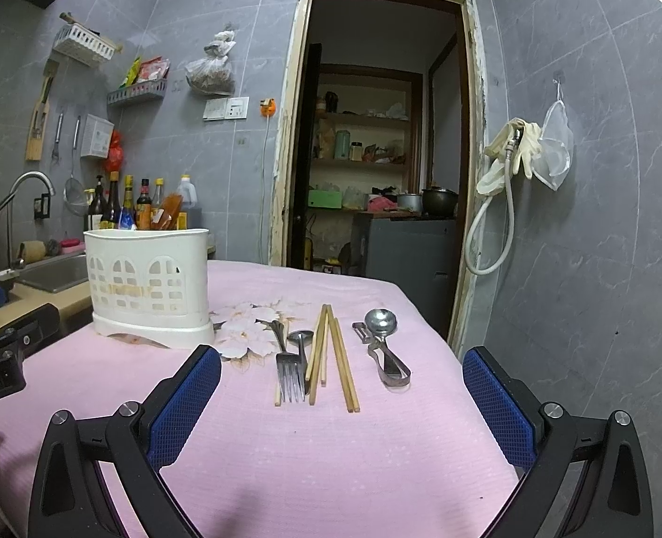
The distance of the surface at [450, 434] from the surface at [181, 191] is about 100.3 centimeters.
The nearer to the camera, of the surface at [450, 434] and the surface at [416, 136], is the surface at [450, 434].
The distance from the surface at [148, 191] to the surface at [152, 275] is 89.2 centimeters.
